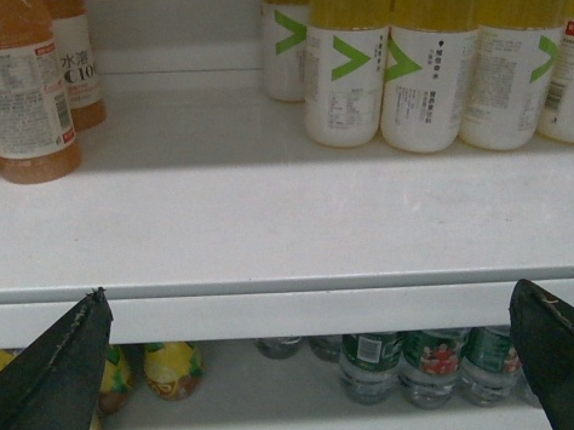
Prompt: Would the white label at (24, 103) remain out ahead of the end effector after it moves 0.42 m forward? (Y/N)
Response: N

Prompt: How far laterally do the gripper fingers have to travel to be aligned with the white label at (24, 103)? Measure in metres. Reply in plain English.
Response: To line the gripper up with the white label at (24, 103), it needs to move 0.18 m left.

